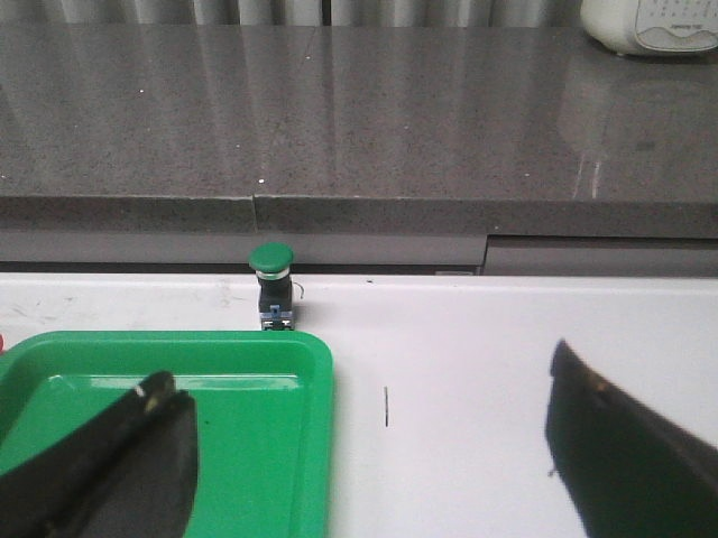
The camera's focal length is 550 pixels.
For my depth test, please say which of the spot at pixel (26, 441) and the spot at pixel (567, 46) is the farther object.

spot at pixel (567, 46)

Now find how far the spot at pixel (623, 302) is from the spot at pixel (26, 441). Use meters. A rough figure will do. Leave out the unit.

0.52

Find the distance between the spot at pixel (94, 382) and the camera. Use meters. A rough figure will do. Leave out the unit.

0.45

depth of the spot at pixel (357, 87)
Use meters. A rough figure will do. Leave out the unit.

0.74

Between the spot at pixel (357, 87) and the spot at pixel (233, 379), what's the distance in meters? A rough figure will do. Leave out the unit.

0.45

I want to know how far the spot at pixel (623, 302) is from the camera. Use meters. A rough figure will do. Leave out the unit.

0.53

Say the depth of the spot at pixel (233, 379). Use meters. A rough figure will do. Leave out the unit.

0.45

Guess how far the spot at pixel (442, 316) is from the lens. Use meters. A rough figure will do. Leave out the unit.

0.52

